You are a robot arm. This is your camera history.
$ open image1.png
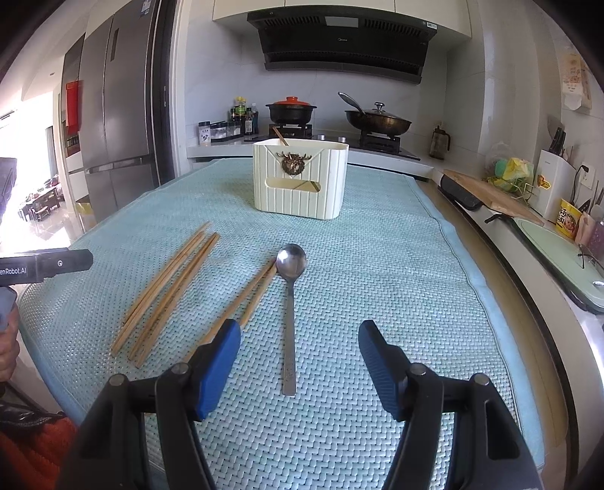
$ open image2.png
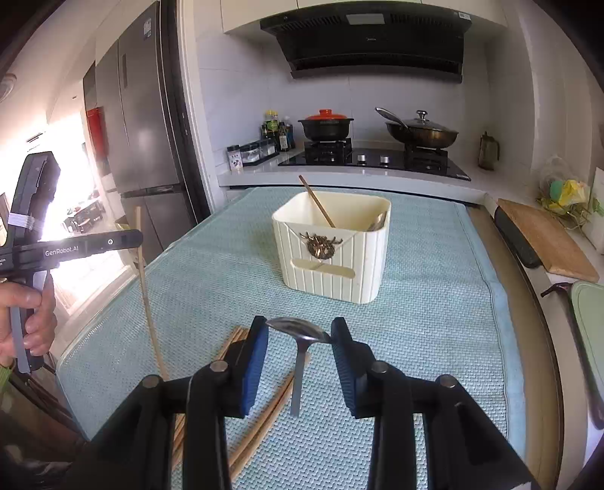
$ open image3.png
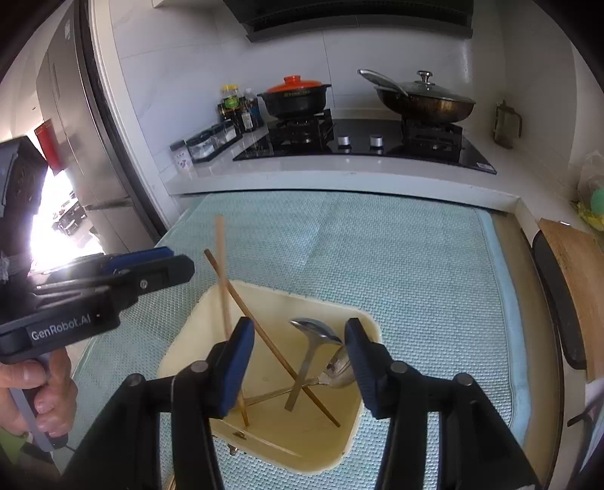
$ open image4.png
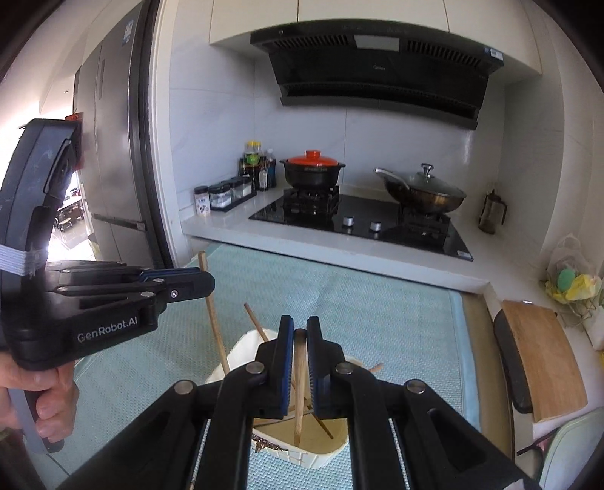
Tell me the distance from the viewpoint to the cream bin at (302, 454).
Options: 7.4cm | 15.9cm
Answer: 15.9cm
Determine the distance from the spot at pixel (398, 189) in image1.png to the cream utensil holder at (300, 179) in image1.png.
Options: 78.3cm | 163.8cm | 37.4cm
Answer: 37.4cm
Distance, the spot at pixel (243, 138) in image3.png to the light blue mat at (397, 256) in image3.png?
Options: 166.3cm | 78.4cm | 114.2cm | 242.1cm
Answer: 78.4cm
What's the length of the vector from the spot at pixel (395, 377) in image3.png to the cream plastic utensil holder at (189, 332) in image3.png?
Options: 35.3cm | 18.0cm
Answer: 18.0cm
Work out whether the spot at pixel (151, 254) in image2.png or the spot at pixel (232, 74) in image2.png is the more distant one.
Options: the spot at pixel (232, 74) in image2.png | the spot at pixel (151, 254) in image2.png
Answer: the spot at pixel (151, 254) in image2.png
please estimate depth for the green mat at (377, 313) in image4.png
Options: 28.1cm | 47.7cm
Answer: 47.7cm
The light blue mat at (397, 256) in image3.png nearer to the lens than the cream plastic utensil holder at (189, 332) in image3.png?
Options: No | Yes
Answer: No
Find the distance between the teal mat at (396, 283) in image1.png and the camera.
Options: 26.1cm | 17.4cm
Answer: 26.1cm
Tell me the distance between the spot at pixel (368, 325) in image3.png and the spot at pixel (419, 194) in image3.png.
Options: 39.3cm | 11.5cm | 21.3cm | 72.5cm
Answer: 39.3cm
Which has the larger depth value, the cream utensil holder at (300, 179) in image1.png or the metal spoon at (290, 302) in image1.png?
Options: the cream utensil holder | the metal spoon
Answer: the cream utensil holder
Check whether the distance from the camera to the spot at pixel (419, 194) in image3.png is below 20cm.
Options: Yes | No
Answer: No
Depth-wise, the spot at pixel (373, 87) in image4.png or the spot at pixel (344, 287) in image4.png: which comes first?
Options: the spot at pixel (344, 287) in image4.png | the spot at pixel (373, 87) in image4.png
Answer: the spot at pixel (344, 287) in image4.png
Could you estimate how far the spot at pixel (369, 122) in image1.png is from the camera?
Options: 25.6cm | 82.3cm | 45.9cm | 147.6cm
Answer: 82.3cm
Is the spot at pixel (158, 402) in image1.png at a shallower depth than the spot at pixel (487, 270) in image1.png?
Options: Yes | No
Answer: Yes
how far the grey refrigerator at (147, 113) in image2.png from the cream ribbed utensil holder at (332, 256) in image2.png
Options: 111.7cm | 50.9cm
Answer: 111.7cm
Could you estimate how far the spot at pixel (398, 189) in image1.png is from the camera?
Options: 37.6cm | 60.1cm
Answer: 60.1cm
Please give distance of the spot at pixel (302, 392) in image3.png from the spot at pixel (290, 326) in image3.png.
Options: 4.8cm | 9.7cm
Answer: 9.7cm
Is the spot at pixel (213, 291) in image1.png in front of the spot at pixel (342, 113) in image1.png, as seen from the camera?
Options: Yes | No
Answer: Yes
